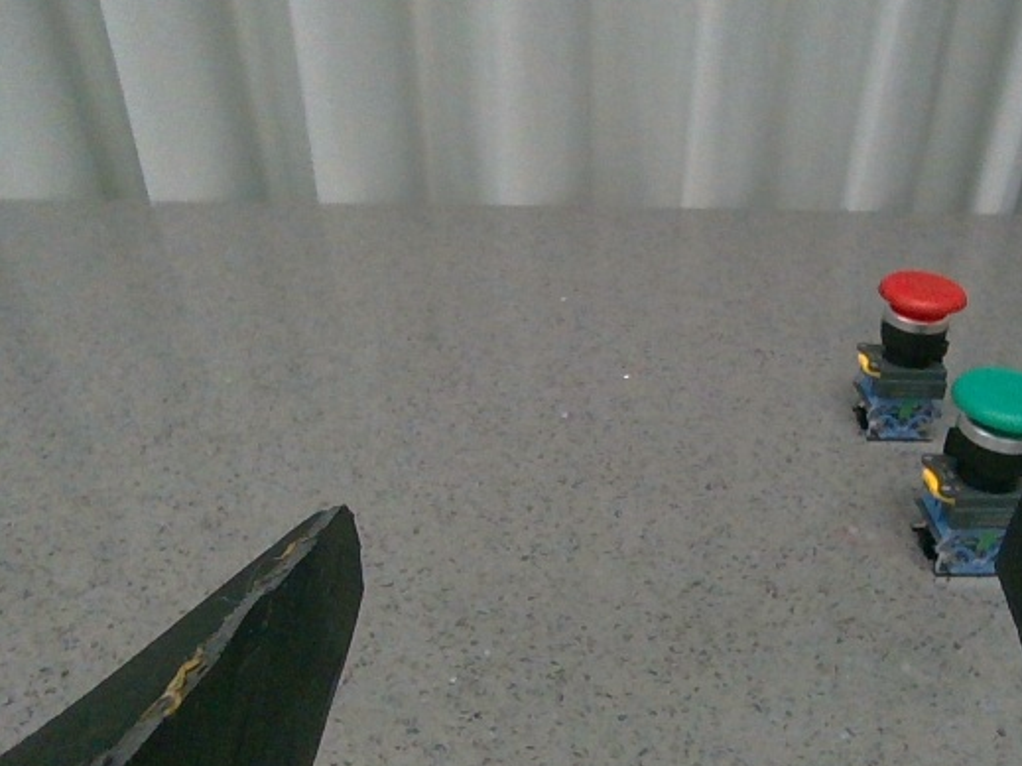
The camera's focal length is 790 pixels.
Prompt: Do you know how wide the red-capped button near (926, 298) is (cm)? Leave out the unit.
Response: 3.6

